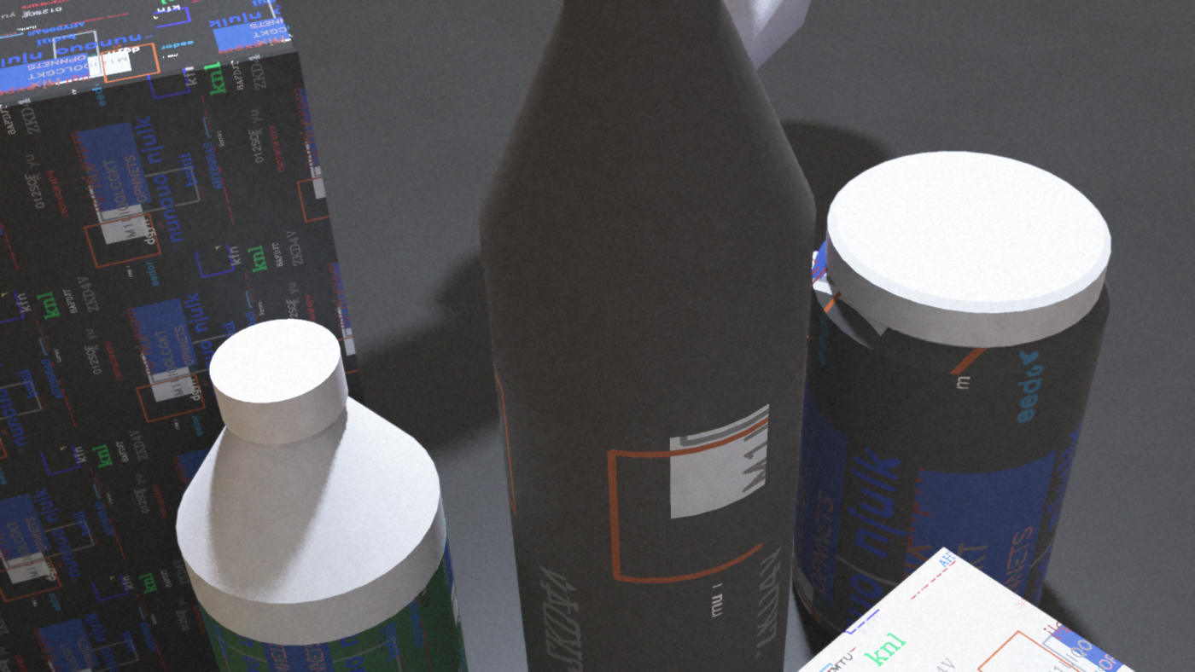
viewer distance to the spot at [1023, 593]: 42.8 cm
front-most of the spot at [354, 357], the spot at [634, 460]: The spot at [634, 460]
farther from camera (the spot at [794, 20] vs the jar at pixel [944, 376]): The spot at [794, 20]
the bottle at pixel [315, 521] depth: 33.4 cm
